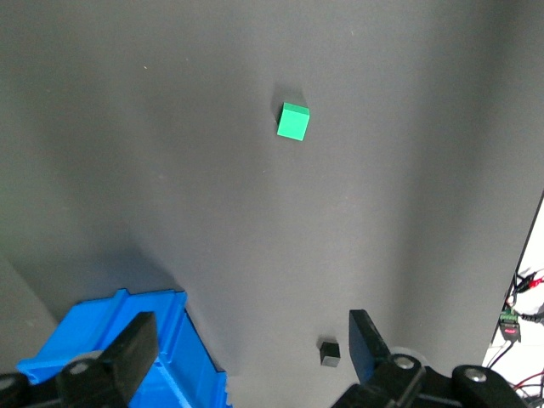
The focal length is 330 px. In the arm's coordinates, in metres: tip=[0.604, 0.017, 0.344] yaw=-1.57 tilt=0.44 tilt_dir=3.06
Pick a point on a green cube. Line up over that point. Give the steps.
Green cube: at (292, 121)
Where the gripper would land: (275, 127)
Gap right in the picture ≈ 0.024 m
Gap up in the picture ≈ 0.016 m
Picture right, in the arm's axes = (cos(yaw), sin(yaw)) = (cos(-1.57), sin(-1.57)) = (0.001, -1.000)
Picture up, in the arm's axes = (-sin(yaw), cos(yaw)) = (1.000, 0.001)
Move = gap right × picture right + gap up × picture up = 0.024 × (0.001, -1.000) + 0.016 × (1.000, 0.001) = (0.016, -0.024) m
New position = tip + move = (0.604, 0.017) + (0.016, -0.024) = (0.620, -0.007) m
Distance to move = √(0.016² + (-0.024)²) = 0.029 m
Lined up before moving (within 0.02 m)? 0.029 ≥ 0.02, so no
